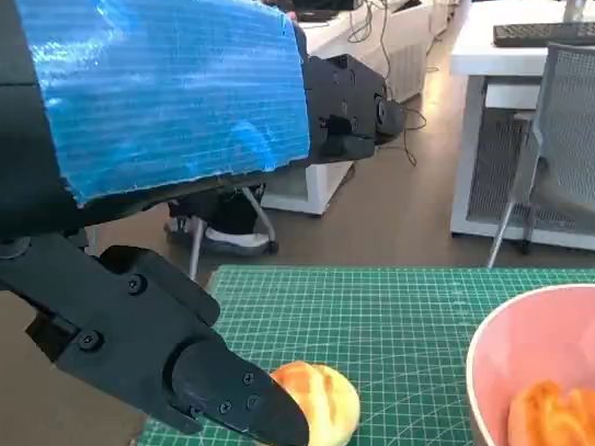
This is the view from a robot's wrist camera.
the point at [510, 58] depth: 1.029m
range the point at [400, 438] to the point at [508, 94]: 1.049m
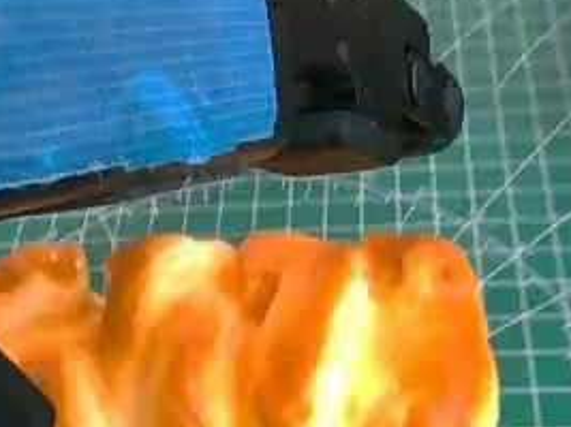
the point at [550, 95] depth: 0.244m
range the point at [550, 95] to the point at [471, 65]: 0.026m
